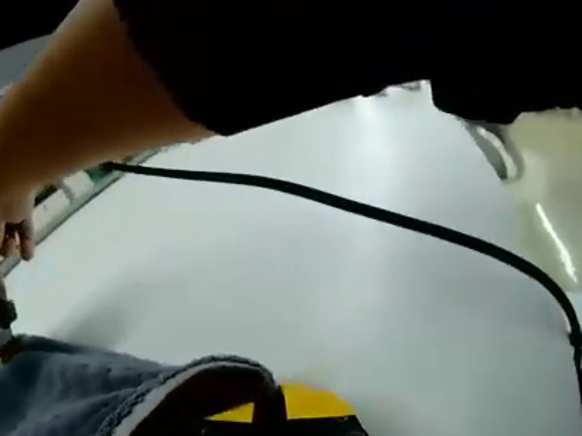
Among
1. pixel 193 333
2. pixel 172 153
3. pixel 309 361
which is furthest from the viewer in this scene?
pixel 172 153

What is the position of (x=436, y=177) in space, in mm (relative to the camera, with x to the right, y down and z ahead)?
(123, -37, 233)

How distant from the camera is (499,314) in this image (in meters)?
0.108

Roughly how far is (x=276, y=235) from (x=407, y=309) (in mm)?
127

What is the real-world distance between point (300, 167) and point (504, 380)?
1.010ft

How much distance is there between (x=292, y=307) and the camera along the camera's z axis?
16.1 centimetres

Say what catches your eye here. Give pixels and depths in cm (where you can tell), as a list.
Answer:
- towel (33, 426)
- thin black cable (373, 215)
- table (373, 297): 14.7 cm

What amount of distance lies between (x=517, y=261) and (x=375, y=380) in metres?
0.101

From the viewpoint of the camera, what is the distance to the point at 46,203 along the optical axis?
70.22 inches

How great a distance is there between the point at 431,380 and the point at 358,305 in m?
0.057

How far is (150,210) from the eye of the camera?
449 mm

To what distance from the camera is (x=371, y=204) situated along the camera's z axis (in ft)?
0.748

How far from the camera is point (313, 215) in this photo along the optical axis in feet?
0.795

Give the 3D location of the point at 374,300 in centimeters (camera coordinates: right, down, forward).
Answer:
(4.3, 4.1, 14.5)

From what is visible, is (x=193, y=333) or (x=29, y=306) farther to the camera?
(x=29, y=306)

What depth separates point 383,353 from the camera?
0.382 feet

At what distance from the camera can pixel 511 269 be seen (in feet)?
0.412

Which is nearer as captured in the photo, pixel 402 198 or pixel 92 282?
pixel 402 198
